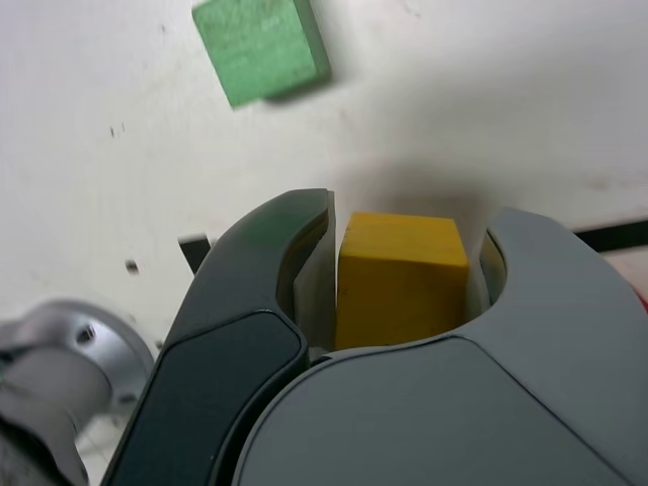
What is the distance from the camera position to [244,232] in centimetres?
9.6

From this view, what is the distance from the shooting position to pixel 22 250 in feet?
0.853

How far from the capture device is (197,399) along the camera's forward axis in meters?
0.062

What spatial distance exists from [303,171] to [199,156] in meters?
0.056

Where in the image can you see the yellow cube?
(400, 278)

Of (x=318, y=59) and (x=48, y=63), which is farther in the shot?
(x=48, y=63)

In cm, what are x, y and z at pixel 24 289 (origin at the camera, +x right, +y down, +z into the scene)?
(-20.9, 3.2, 27.6)

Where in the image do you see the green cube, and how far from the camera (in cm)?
[261,49], 15.4 cm

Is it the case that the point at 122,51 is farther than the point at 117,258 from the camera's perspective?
No

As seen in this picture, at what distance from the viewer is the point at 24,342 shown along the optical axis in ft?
0.912

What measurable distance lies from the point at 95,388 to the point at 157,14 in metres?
0.238

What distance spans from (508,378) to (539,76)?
156 mm

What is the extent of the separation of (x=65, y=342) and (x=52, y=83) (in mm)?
172

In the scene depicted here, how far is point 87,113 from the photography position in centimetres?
20.9

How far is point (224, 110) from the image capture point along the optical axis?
0.196 metres

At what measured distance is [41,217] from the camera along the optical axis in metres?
0.245

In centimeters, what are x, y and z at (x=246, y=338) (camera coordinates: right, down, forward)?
(-1.3, 1.7, 7.1)

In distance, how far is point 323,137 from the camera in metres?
0.194

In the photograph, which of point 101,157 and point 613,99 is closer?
point 613,99
